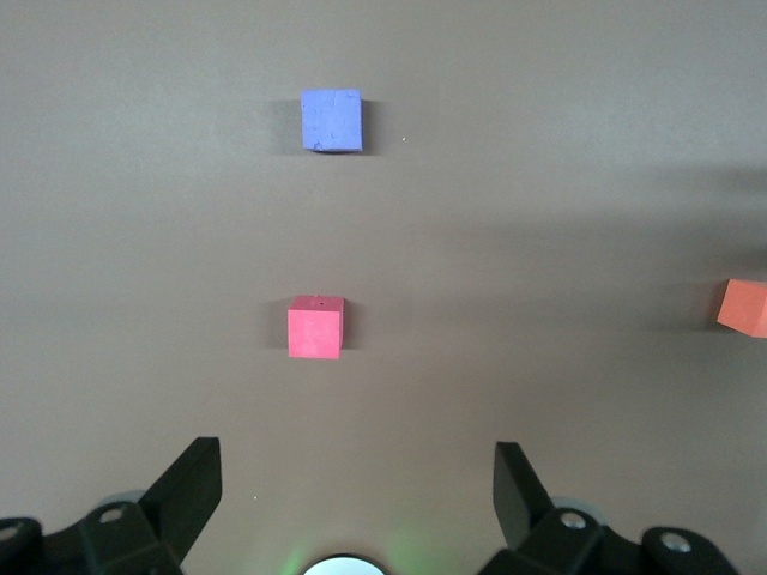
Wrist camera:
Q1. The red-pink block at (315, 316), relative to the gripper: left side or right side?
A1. left

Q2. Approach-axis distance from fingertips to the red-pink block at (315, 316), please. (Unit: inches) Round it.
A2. 15

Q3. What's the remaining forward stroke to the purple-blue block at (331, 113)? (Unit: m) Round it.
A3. 0.34

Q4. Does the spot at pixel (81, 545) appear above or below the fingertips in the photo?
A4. below

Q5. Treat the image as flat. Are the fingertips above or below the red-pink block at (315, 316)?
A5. below

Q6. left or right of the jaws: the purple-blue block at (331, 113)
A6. left

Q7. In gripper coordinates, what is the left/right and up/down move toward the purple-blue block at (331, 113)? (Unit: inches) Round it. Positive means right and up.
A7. -2, 9

